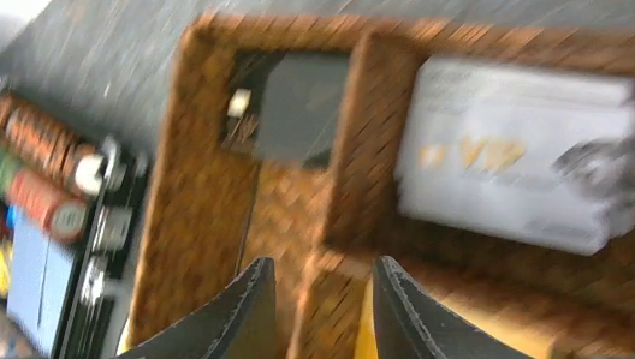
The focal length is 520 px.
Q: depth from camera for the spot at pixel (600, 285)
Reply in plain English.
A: The distance between the lens and the spot at pixel (600, 285) is 22 centimeters.
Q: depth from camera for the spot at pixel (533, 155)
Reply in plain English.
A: The distance between the lens and the spot at pixel (533, 155) is 21 centimeters.
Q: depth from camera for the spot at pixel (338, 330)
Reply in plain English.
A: The distance between the lens and the spot at pixel (338, 330) is 24 centimeters.
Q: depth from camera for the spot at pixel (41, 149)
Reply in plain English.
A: The distance between the lens and the spot at pixel (41, 149) is 42 centimeters.
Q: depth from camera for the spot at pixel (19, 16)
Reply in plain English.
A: The distance between the lens and the spot at pixel (19, 16) is 52 centimeters.
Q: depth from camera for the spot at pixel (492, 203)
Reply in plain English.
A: The distance between the lens and the spot at pixel (492, 203) is 21 centimeters.
